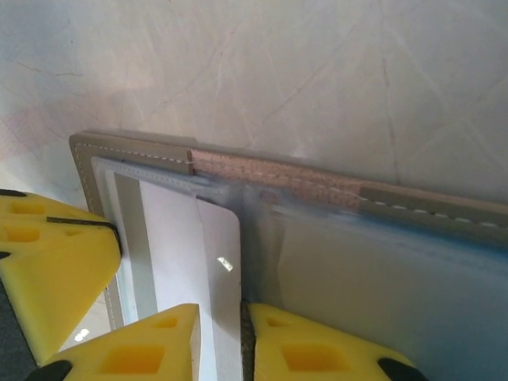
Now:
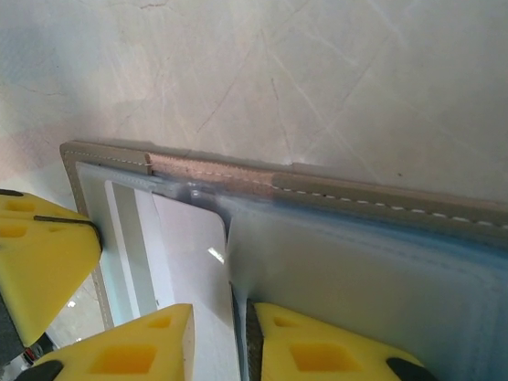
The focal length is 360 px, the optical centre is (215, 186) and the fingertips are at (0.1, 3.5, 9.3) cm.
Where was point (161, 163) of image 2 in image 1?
[207, 161]
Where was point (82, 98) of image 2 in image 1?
[103, 79]
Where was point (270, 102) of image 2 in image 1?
[376, 88]
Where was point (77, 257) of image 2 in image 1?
[96, 263]
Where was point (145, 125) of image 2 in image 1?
[189, 113]
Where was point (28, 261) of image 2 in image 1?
[47, 270]
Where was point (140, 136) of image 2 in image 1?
[180, 126]
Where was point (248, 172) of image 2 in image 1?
[326, 177]
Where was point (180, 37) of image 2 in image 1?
[254, 5]
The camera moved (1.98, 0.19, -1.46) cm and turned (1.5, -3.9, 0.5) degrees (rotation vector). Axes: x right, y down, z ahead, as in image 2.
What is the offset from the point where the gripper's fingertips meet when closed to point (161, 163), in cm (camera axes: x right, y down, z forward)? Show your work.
In image 1: (207, 161)
Lens distortion: small
With the camera's turn undone = (207, 161) rotated by (-1.5, 3.9, -0.5) degrees = (231, 170)
Shift in x = 231 - 161 = 70 px
Pixels from centre = 231 - 215 = 16 px
Depth = (focal length × move right - pixels from centre × move ahead) / shift = (360 × 1.98 - 16 × (-1.46)) / 70 = (712.8 - (-23.36)) / 70 = 736.16 / 70 = 10.5 cm
Right of the camera = (x - centre x) × depth / focal length = (161 - 215) × 10.5 / 360 = -1.6 cm
Down from the camera = (y - centre y) × depth / focal length = (163 - 186) × 10.5 / 360 = -0.7 cm
From the fingertips = (right, down, depth) - fingertips = (-1.6, -0.7, 10.5) - (0.1, 3.5, 9.3) = (-1.7, -4.2, 1.2) cm
Between the fingers? no
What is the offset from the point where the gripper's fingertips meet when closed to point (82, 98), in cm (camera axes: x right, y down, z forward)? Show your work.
In image 1: (103, 79)
Lens distortion: small
With the camera's turn undone = (103, 79) rotated by (-1.5, 3.9, -0.5) degrees = (129, 92)
Shift in x = 129 - 82 = 47 px
Pixels from centre = 129 - 215 = -86 px
Depth = (focal length × move right - pixels from centre × move ahead) / shift = (360 × 1.98 - (-86) × (-1.46)) / 47 = (712.8 - 125.56) / 47 = 587.24 / 47 = 12.5 cm
Right of the camera = (x - centre x) × depth / focal length = (82 - 215) × 12.5 / 360 = -4.6 cm
Down from the camera = (y - centre y) × depth / focal length = (98 - 186) × 12.5 / 360 = -3.1 cm
From the fingertips = (right, down, depth) - fingertips = (-4.6, -3.1, 12.5) - (0.1, 3.5, 9.3) = (-4.7, -6.6, 3.2) cm
Between the fingers? no
